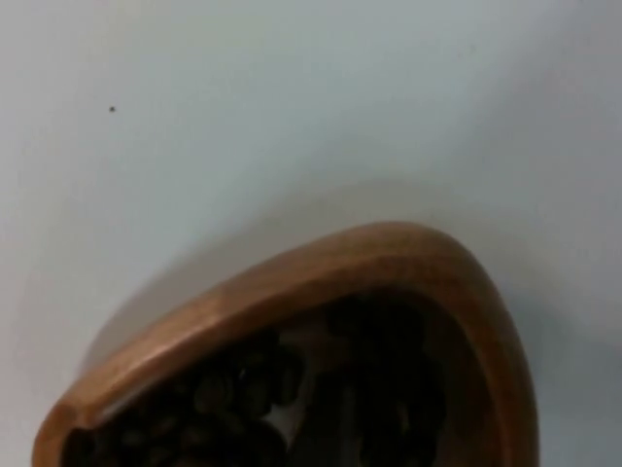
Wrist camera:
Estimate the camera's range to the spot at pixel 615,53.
In this image, the depth of the spot at pixel 615,53 is roughly 122 millimeters.

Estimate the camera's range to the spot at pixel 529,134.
In this image, the depth of the spot at pixel 529,134 is roughly 124 millimeters.

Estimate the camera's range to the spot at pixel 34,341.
In this image, the depth of the spot at pixel 34,341 is roughly 130 millimeters.

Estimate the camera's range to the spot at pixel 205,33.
In this image, the depth of the spot at pixel 205,33 is roughly 121 millimeters.

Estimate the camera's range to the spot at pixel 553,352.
In this image, the depth of the spot at pixel 553,352 is roughly 131 millimeters.

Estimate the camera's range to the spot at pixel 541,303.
In this image, the depth of the spot at pixel 541,303 is roughly 129 millimeters.

